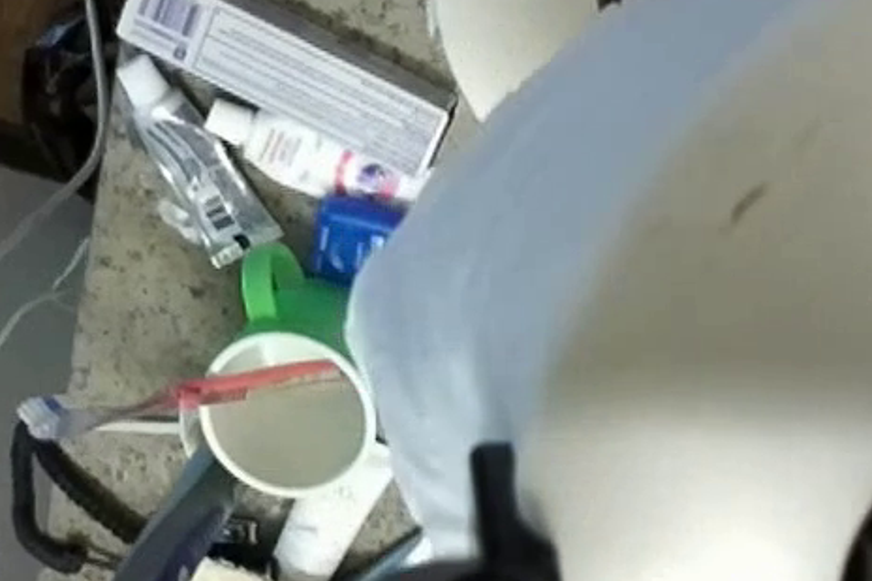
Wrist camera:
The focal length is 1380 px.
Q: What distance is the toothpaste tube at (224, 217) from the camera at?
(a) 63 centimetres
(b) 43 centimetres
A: (a)
